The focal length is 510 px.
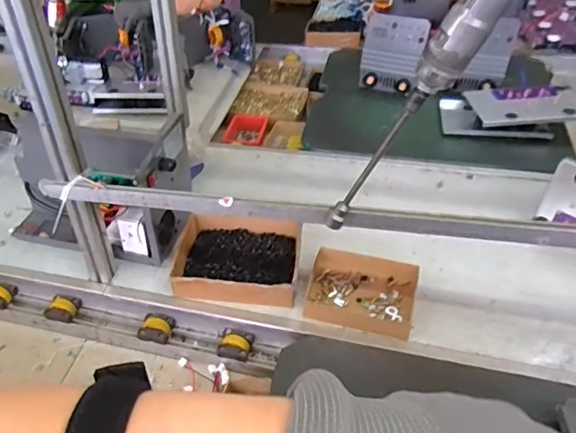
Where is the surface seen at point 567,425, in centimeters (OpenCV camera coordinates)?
(34.9, 26.8, 70.4)

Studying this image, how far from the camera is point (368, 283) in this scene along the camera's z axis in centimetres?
92.9

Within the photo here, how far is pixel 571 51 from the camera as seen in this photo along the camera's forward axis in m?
1.716

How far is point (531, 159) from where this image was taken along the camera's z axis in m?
1.299

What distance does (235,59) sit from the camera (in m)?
1.670

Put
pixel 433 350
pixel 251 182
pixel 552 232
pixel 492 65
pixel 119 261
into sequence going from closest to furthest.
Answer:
1. pixel 552 232
2. pixel 433 350
3. pixel 119 261
4. pixel 251 182
5. pixel 492 65

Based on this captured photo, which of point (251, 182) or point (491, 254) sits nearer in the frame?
point (491, 254)

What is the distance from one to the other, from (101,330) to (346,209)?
53.3cm

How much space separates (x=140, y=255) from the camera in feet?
3.149

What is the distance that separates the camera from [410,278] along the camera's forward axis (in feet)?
3.033

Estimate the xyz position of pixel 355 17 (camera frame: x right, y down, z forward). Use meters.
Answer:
(0.206, -0.652, 1.805)

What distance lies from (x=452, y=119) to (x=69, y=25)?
1141mm

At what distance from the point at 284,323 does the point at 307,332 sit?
0.043m

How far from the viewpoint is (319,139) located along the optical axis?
1351mm

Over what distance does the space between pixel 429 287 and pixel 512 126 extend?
0.570m

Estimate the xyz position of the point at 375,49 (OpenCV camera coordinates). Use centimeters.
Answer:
(21.8, -43.5, 144.2)

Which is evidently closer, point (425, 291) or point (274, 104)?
point (425, 291)

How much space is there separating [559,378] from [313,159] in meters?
0.691

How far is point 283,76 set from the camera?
5.640 ft

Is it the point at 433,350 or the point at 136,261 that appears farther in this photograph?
the point at 136,261

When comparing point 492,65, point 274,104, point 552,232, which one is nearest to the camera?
point 552,232

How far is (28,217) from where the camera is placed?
3.439 feet

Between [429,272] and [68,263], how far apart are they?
0.667 meters
